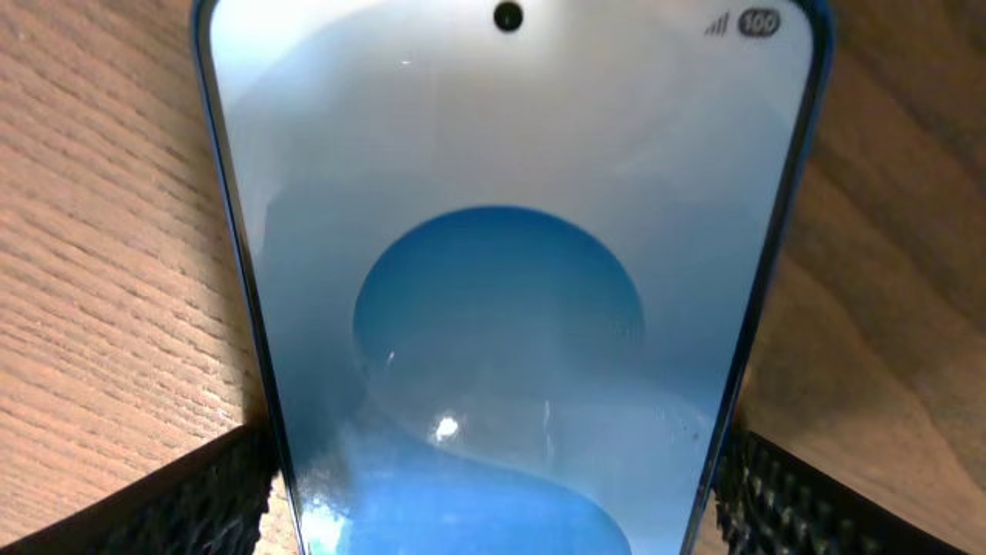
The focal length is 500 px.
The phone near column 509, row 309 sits 3.7 cm from the gripper's fingertips.
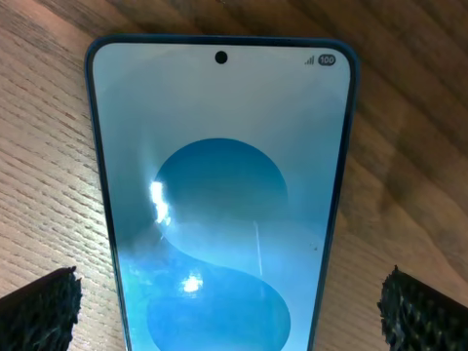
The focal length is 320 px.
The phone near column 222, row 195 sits 2.8 cm from the gripper's fingertips.
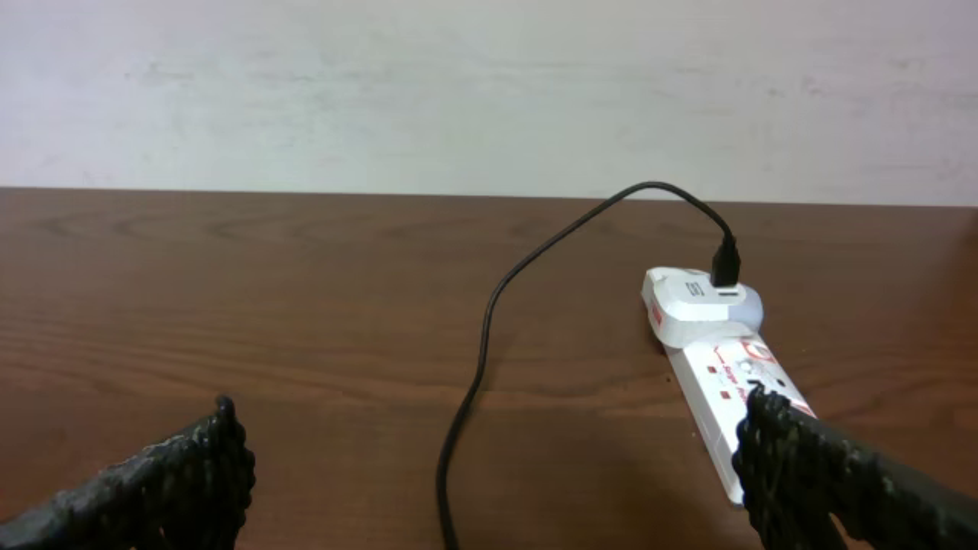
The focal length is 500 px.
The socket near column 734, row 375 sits 25.6 cm from the gripper's fingertips.
